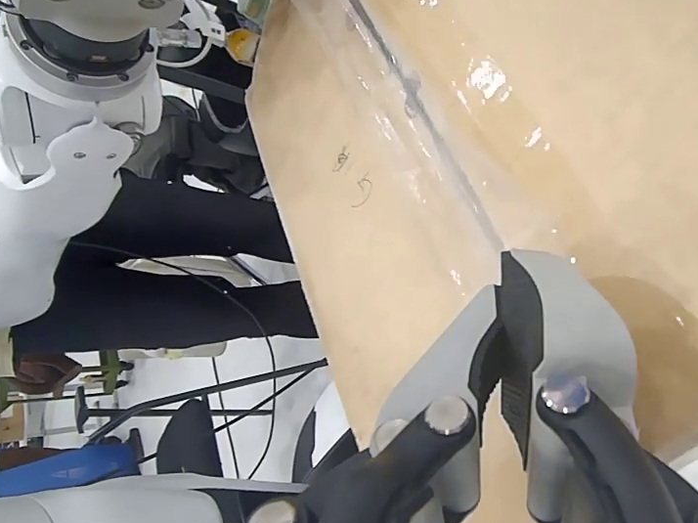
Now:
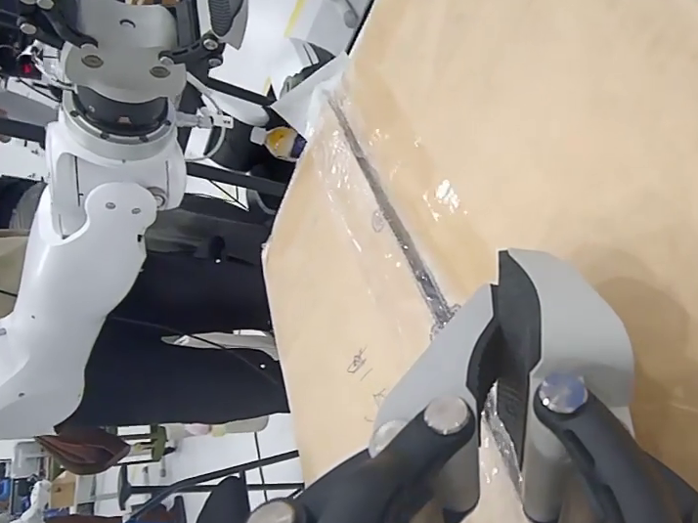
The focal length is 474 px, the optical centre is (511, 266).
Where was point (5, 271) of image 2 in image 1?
out of view
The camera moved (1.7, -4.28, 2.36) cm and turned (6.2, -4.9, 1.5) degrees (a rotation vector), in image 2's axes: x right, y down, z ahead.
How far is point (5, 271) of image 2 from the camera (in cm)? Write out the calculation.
In image 1: out of view, so can't triangulate
Depth ≈ 81.4 cm
